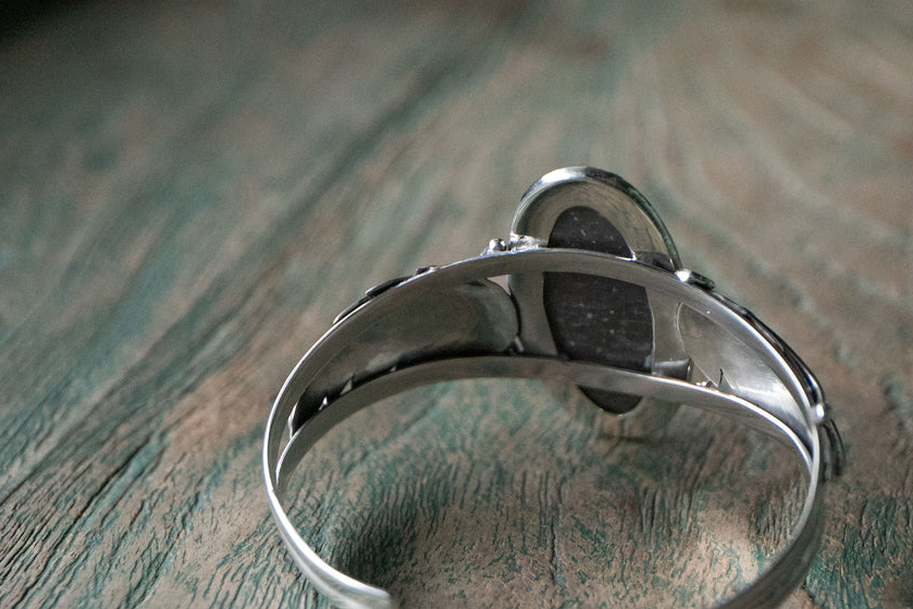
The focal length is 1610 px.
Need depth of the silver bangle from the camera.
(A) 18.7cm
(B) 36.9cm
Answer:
A
